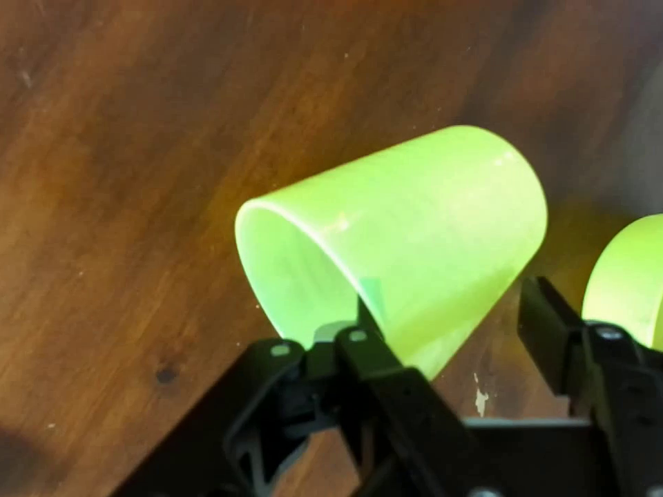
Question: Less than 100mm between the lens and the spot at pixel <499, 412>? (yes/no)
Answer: no

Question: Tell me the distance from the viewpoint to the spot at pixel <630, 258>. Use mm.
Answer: 239mm

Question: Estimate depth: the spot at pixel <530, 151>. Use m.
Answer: 0.230m

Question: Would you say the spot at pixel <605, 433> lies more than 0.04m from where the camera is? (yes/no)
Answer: yes

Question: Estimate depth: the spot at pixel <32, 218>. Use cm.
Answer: 15.0cm

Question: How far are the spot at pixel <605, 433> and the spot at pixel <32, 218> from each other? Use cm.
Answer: 15.3cm

